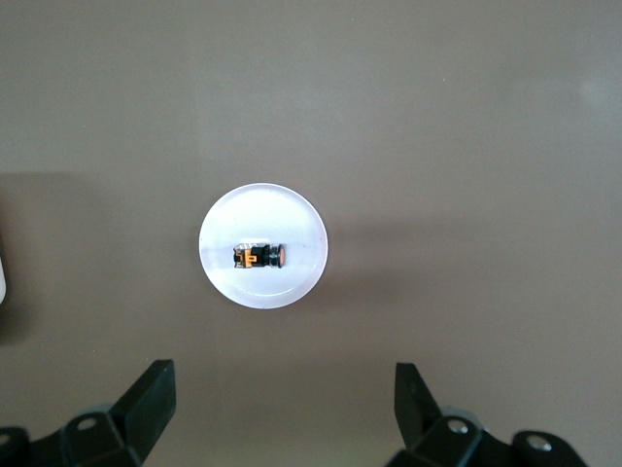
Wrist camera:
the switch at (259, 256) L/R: Left
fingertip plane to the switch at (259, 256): 14.1 inches
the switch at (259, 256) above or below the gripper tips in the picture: Above
